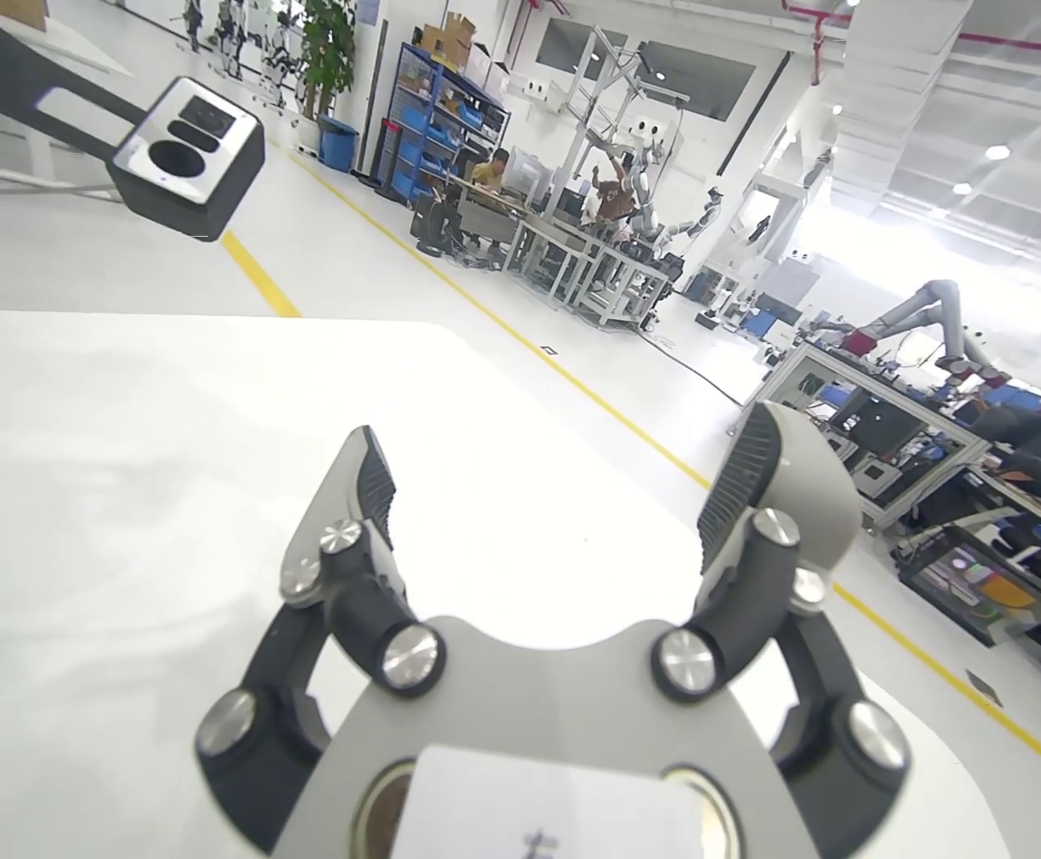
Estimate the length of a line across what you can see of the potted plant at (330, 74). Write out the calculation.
Actual span ≈ 60.7 cm
Endpoints: (301, 73), (353, 76)
Span in the image = √((353 - 301)² + (76 - 73)²) = 52 px
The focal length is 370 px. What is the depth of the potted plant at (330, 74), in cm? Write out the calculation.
Distance = focal length · actual span / span in the image = 370 · 60.7 / 52 = 431.9 cm
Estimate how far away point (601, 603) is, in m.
0.381
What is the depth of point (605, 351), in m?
3.544
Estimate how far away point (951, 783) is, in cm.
37.8
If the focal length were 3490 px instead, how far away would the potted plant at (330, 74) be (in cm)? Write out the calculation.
Distance = focal length · actual span / span in the image = 3490 · 60.7 / 52 = 4073.9 cm
